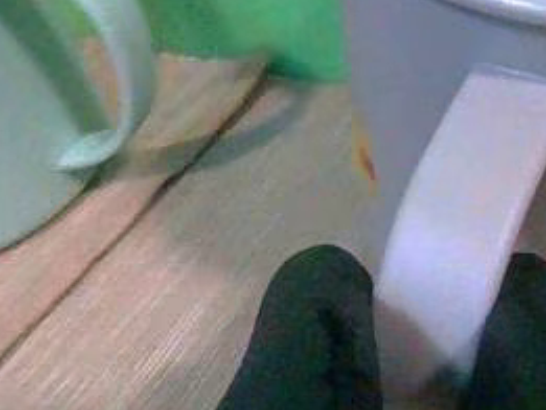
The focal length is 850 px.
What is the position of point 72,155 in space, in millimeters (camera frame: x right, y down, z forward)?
(-51, -13, 225)

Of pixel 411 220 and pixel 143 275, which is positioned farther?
pixel 143 275

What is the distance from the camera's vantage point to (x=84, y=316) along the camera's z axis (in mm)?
205

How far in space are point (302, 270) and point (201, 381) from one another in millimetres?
106

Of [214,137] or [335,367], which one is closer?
[335,367]

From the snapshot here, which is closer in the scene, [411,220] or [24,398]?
[411,220]

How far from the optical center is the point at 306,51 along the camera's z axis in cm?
24.4

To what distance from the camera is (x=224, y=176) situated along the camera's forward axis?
0.749 feet

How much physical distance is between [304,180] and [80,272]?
60 millimetres

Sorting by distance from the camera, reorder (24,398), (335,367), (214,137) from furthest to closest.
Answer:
(214,137), (24,398), (335,367)

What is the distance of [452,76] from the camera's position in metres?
0.109

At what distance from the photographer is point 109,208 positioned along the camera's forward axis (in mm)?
229

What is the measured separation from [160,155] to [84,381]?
0.073m

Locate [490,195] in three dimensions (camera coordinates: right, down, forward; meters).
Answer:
(0.022, -0.001, 0.084)

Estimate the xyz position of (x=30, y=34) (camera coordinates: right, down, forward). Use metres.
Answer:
(-0.057, -0.041, 0.209)

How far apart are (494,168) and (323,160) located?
0.455ft

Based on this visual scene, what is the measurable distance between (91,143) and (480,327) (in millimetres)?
165

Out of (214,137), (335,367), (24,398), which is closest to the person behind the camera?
(335,367)

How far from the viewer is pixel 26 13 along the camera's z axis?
207mm

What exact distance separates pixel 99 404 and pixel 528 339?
133 millimetres

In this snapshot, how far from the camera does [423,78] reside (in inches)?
4.52

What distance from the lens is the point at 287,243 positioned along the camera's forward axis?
0.677 ft

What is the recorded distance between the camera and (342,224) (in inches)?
8.13
